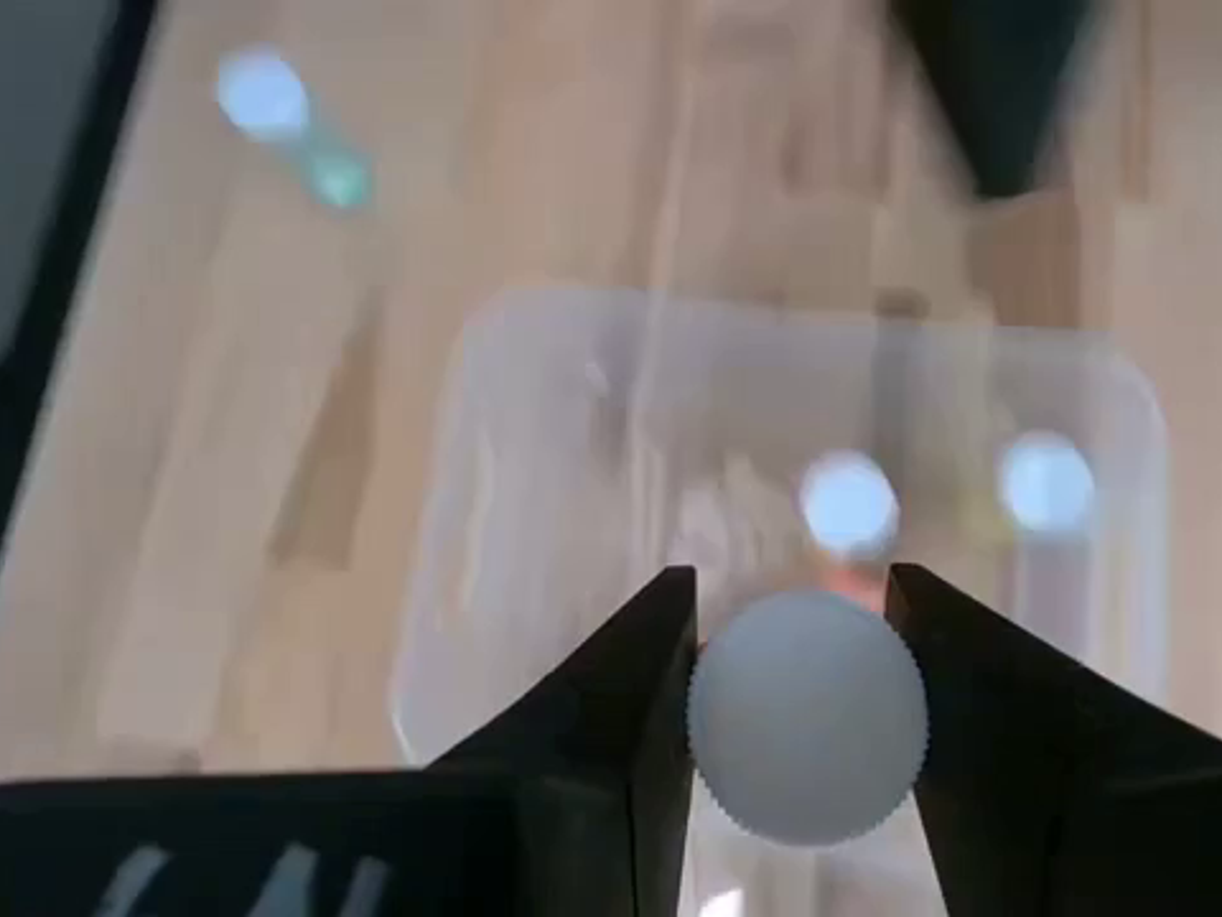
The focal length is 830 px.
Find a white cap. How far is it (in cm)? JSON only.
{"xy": [851, 510], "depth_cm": 23.0}
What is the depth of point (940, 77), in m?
0.111
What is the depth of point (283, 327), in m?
0.314
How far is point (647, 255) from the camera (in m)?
0.314
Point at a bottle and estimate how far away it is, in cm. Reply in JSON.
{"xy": [263, 98], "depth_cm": 26.7}
